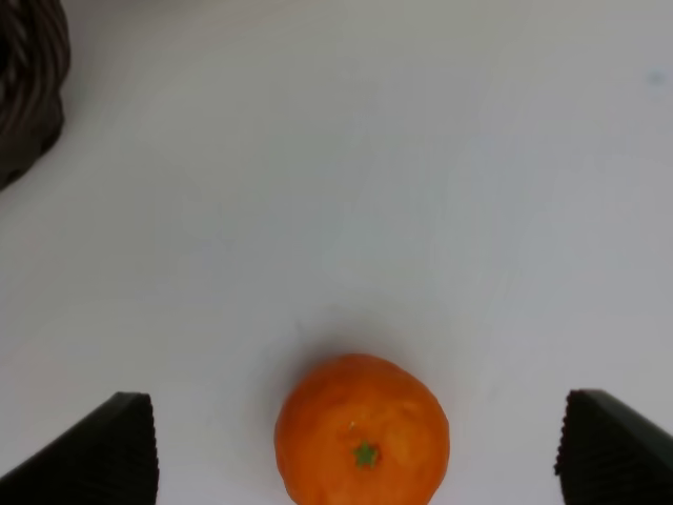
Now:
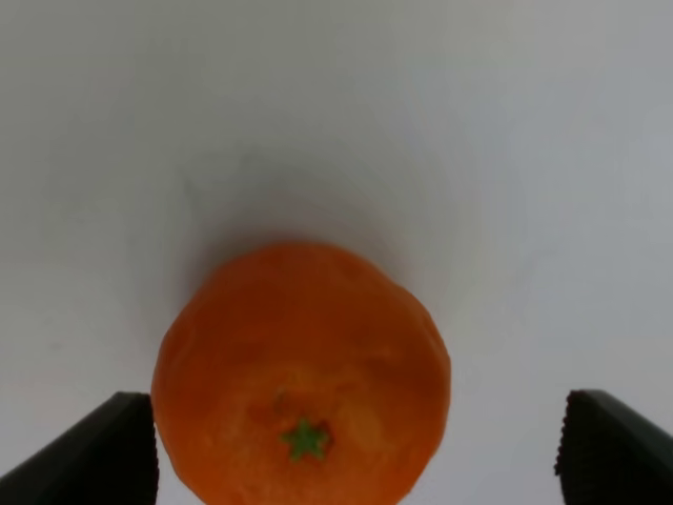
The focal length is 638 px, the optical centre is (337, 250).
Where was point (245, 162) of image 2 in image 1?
[323, 317]
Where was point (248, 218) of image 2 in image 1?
[322, 348]
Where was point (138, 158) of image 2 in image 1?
[267, 312]
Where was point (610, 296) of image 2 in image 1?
[541, 412]
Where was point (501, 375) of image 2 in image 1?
[476, 463]
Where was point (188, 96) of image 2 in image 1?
[296, 281]
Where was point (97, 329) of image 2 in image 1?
[230, 413]
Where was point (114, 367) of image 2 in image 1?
[236, 439]
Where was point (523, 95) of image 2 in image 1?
[475, 287]
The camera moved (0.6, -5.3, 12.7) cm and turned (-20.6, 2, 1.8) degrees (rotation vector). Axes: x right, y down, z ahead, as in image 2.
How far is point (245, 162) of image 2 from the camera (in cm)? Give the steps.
Same point in image 1: (323, 317)
Lens distortion: small
With the camera's turn undone = (323, 317) rotated by (20.6, -2, -1.8) degrees = (298, 84)
Parallax in y = 84 - 162 = -78 px
Pixels from centre = 84 - 250 = -166 px
Depth = (focal length * move down - pixels from centre * move ahead) / parallax = (638 * (-5.3) - (-166) * 12.7) / (-78) = (-3381.4 - (-2108.2)) / (-78) = -1273.2 / (-78) = 16.3 cm
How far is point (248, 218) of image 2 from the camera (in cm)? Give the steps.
Same point in image 1: (322, 348)
Lens distortion: small
With the camera's turn undone = (322, 348) rotated by (20.6, -2, -1.8) degrees = (299, 117)
Parallax in y = 117 - 218 = -101 px
Pixels from centre = 117 - 250 = -133 px
Depth = (focal length * move down - pixels from centre * move ahead) / parallax = (638 * (-5.3) - (-133) * 12.7) / (-101) = (-3381.4 - (-1689.1)) / (-101) = -1692.3 / (-101) = 16.8 cm
